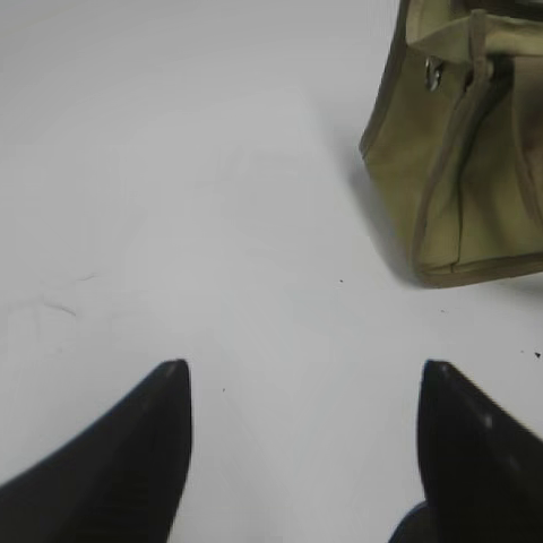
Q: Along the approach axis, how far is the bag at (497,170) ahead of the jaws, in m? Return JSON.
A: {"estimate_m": 0.250}
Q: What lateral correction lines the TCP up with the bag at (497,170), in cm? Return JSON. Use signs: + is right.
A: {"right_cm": 12.5}
